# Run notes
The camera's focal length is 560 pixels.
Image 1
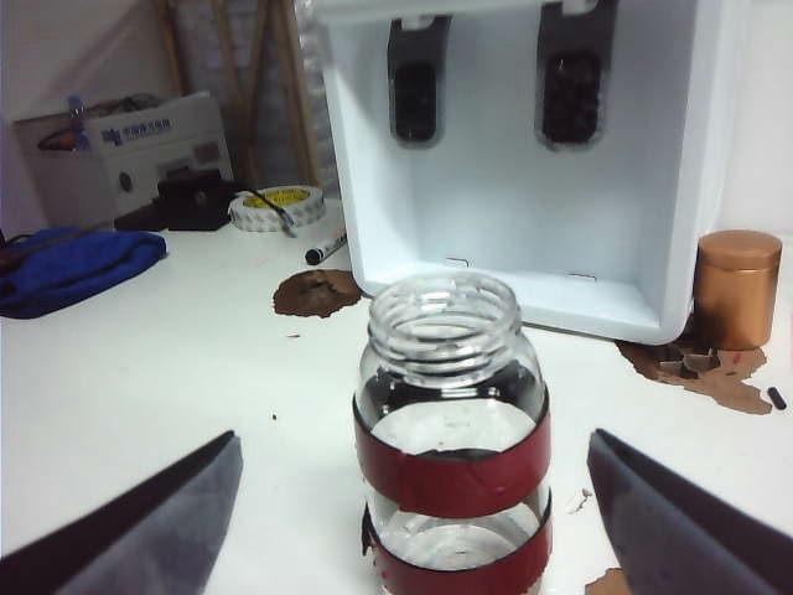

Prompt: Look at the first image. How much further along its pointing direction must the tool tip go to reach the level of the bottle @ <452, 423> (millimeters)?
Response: approx. 53 millimeters

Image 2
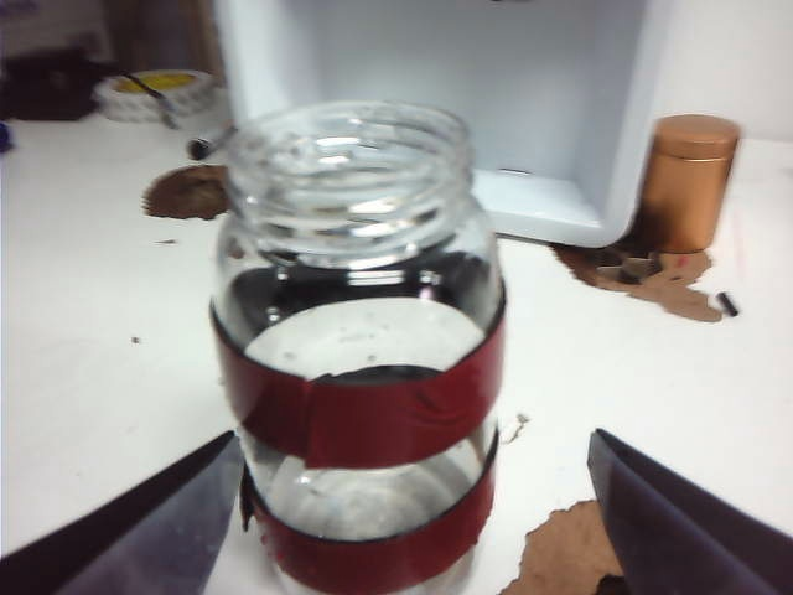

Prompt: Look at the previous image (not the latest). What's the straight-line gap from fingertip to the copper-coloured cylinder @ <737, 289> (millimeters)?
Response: approx. 334 millimeters

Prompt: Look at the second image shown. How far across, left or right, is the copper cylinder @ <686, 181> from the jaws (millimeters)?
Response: right by 157 millimeters

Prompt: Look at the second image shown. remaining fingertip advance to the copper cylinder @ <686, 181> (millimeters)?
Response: approx. 234 millimeters

